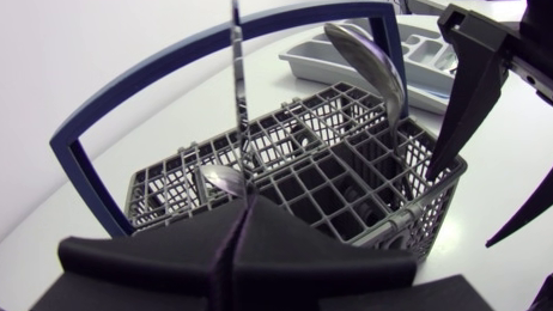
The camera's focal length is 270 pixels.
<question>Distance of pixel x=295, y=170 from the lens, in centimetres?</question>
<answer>17.9cm</answer>
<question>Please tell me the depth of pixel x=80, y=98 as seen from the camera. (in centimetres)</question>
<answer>46.8cm</answer>
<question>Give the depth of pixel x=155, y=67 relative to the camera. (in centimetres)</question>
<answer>10.7cm</answer>
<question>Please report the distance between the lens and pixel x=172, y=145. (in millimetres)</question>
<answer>469mm</answer>
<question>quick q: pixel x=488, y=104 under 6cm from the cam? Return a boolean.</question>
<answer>False</answer>
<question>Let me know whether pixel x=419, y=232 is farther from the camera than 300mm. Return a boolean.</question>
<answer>False</answer>
